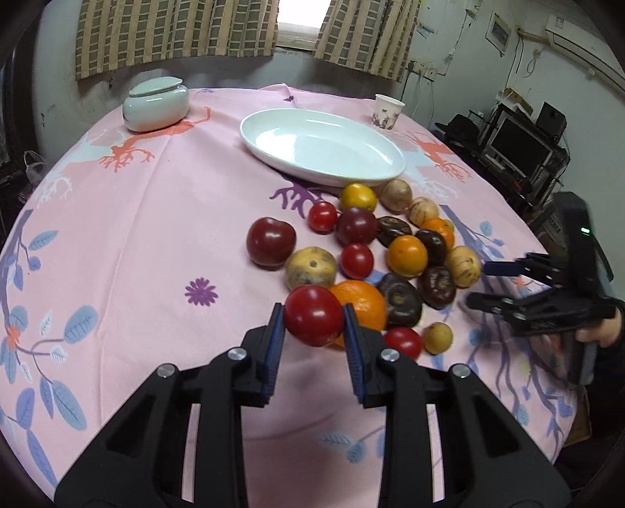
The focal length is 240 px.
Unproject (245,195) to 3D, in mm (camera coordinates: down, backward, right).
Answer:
(-57, -250, -73)

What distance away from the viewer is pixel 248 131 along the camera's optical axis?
12.40 inches

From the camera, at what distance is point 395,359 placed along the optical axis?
7.1cm

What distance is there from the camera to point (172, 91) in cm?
30.4

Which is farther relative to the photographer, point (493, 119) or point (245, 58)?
point (493, 119)

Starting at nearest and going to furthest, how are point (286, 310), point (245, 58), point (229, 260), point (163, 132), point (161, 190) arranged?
point (286, 310) → point (229, 260) → point (161, 190) → point (163, 132) → point (245, 58)

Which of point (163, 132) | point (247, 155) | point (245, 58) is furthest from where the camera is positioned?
point (245, 58)

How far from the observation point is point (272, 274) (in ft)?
0.635

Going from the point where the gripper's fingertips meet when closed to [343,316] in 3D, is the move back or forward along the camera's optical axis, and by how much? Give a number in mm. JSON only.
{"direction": "back", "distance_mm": 19}

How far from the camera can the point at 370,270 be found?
19.9cm

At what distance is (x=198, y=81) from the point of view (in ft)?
2.557

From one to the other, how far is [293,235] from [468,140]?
1.432 metres

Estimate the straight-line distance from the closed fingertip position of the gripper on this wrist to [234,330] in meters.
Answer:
0.063

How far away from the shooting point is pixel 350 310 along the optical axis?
4.51 inches

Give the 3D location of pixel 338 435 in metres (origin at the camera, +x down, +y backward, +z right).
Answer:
(0.118, -0.116, 0.017)

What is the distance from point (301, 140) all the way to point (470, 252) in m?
0.298

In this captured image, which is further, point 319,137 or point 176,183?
point 319,137

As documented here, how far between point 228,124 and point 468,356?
1.559 feet

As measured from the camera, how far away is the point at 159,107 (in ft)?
0.978

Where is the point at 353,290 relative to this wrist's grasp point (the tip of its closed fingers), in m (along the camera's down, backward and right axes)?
(-0.007, -0.022, 0.027)

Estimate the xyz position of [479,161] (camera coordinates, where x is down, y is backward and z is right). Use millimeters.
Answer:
(-518, -1110, 999)

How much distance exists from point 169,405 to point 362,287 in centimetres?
13.1

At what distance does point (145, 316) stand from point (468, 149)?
4.897 ft

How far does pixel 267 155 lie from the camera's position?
252 mm

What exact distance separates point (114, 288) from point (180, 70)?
41.63 inches

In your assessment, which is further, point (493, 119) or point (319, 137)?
point (493, 119)

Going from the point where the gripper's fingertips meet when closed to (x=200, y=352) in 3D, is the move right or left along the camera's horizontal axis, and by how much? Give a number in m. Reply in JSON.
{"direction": "left", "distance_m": 0.074}
